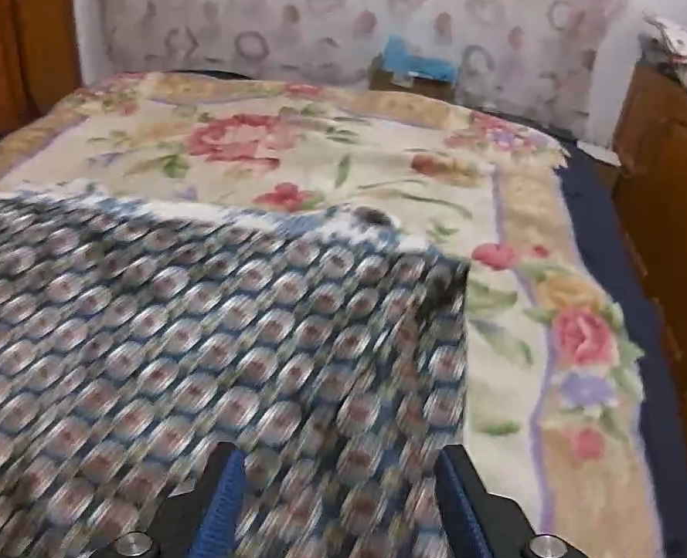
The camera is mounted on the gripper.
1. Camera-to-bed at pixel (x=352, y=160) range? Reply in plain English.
It's about 93.8 centimetres away.
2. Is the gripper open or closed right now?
The gripper is open, with a clear gap between its two fingers.
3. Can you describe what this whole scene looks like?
A bed is covered with a cream floral blanket, and a dark cloth with rows of round pale shapes lies on top of it. Behind the bed is a pale patterned backdrop with a light blue item in front of it, and there is brown wooden furniture at the sides. Two black and blue gripper fingers reach in from the bottom of the view.
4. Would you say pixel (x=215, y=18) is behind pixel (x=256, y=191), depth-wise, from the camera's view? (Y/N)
Y
